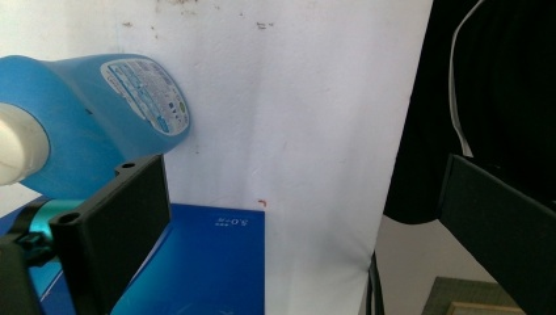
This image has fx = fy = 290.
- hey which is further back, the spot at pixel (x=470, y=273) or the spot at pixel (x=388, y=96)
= spot at pixel (x=470, y=273)
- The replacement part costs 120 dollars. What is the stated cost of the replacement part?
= The replacement part costs 120 dollars.
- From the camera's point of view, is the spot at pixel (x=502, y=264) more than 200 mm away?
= No.
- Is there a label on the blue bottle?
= Yes, the blue bottle bears a label.
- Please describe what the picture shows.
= The picture shows a blue bottle with a white cap on a white surface, beside a flat blue item and dark material, with black gripper jaws in the foreground.
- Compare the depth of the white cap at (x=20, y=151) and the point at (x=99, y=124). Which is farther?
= point at (x=99, y=124)
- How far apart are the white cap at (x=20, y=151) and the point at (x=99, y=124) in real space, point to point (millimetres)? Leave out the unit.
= 37
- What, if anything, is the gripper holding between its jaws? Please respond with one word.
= Nothing
